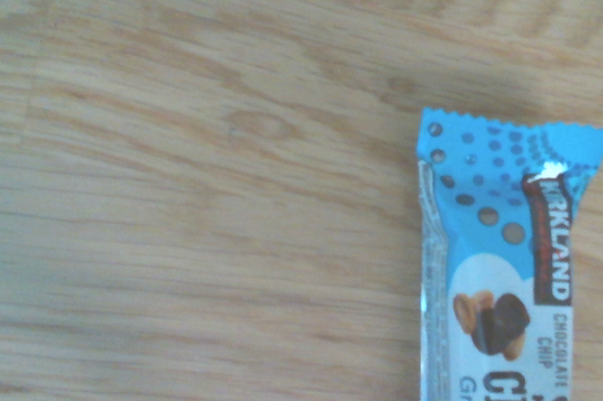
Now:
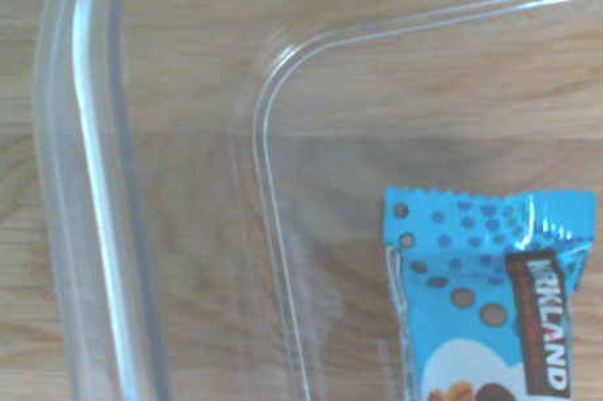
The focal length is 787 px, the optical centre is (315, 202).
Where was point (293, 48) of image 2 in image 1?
out of view
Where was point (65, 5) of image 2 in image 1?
out of view
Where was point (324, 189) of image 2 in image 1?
out of view
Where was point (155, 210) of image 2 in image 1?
out of view
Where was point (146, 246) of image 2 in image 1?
out of view
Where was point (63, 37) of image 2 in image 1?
out of view
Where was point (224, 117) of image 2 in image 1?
out of view
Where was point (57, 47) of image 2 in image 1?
out of view
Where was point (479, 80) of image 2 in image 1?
out of view
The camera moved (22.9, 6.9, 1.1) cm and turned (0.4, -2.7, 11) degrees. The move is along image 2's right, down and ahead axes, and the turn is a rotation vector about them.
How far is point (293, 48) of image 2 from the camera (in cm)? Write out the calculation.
In image 1: out of view, so can't triangulate
Depth ~ 17.4 cm
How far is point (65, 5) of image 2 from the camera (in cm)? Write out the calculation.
In image 1: out of view, so can't triangulate
Depth ~ 17.3 cm
